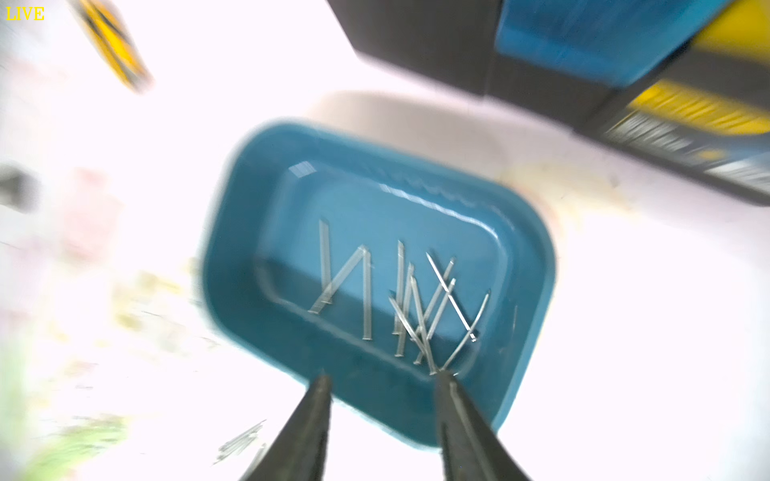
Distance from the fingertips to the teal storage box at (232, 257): 0.199 m.
